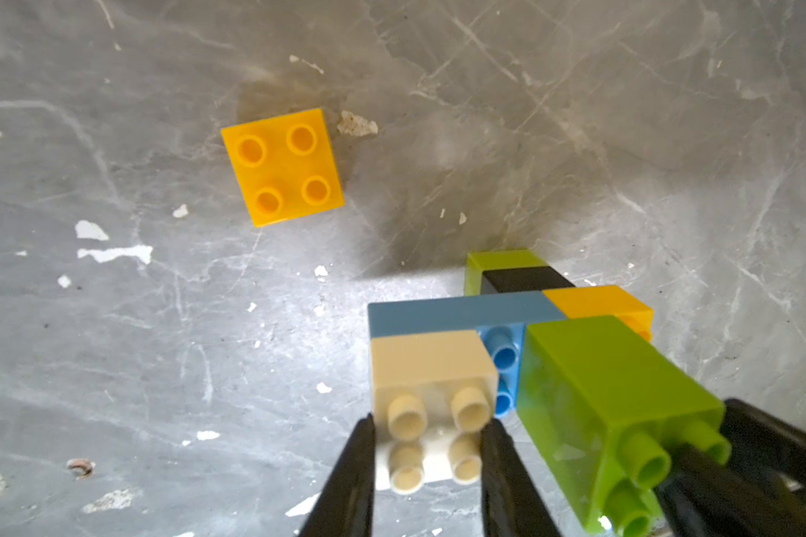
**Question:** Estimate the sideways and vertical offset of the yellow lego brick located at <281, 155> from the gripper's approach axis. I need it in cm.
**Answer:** 4.6 cm to the left; 5.8 cm up

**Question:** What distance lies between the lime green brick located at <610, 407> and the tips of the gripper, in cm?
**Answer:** Roughly 4.7 cm

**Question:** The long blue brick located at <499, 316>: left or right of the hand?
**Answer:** Right

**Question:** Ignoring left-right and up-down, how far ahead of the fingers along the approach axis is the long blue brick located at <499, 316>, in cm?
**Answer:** Roughly 2.9 cm

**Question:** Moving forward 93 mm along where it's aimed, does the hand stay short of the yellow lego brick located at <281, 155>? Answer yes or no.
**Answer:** No

